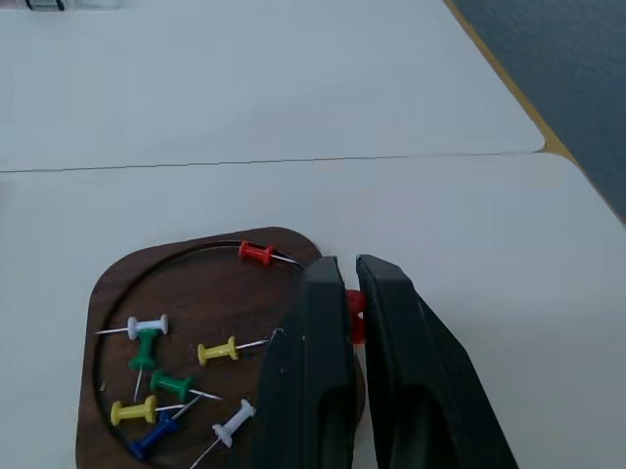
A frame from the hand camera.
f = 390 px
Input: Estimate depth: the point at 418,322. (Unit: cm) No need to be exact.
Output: About 7 centimetres
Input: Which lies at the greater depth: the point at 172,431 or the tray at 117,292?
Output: The tray at 117,292
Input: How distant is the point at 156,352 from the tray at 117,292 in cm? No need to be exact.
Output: About 3 centimetres
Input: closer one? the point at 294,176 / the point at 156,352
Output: The point at 156,352
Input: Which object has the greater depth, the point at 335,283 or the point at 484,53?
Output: The point at 484,53
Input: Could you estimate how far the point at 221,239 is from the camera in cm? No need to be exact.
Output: About 19 centimetres
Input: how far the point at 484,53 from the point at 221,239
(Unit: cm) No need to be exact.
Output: About 30 centimetres
